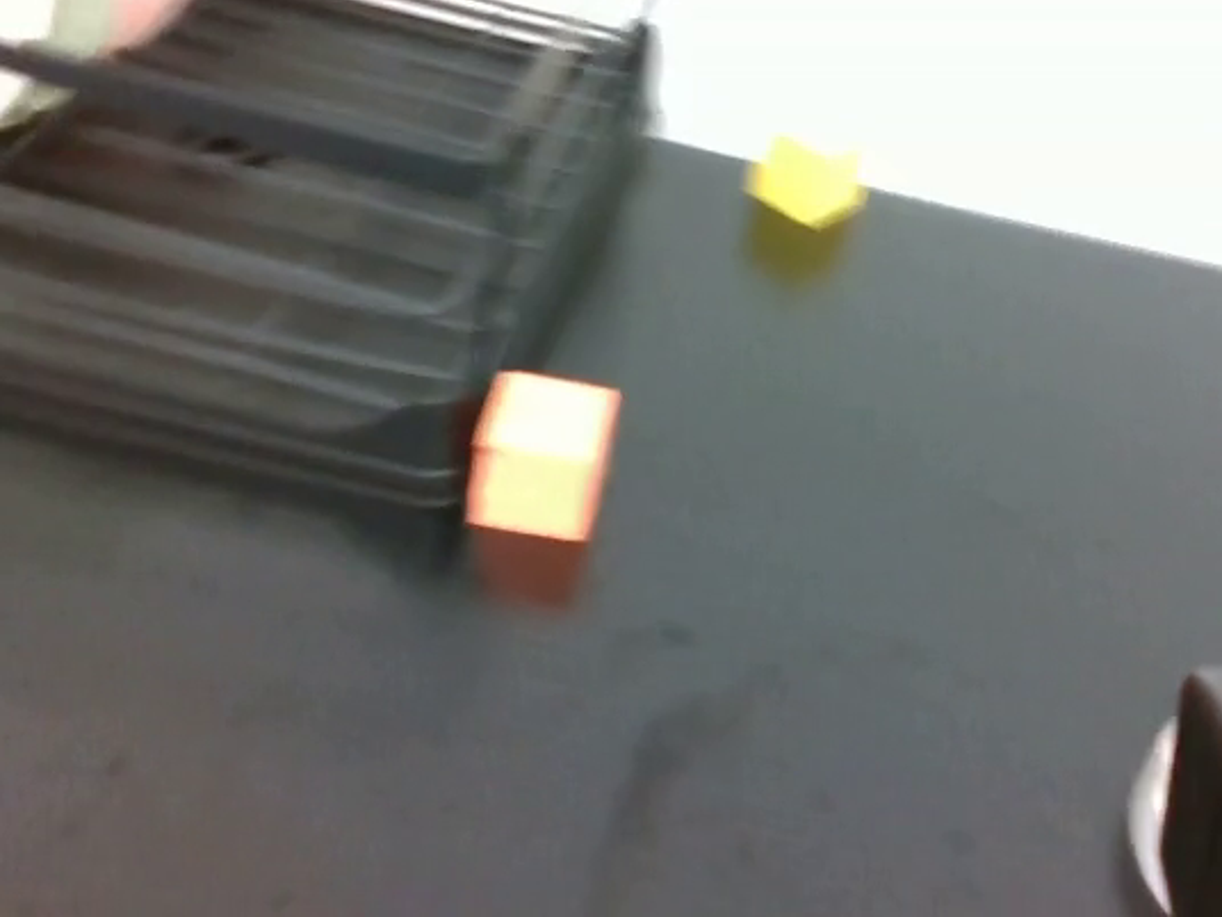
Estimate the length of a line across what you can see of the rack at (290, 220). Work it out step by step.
True size: about 21.9 cm
Opposite edges: (61, 109), (593, 254)
Apparent size = sqrt((593 - 61)^2 + (254 - 109)^2) = 551 px
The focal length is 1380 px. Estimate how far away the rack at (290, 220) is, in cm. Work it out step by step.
Depth = focal length * true size / apparent size = 1380 * 21.9 / 551 = 54.8 cm
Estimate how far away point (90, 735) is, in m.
0.365
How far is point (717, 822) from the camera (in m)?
0.378
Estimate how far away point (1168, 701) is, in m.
0.442
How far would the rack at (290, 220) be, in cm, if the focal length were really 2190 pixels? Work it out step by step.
Depth = focal length * true size / apparent size = 2190 * 21.9 / 551 = 87.0 cm
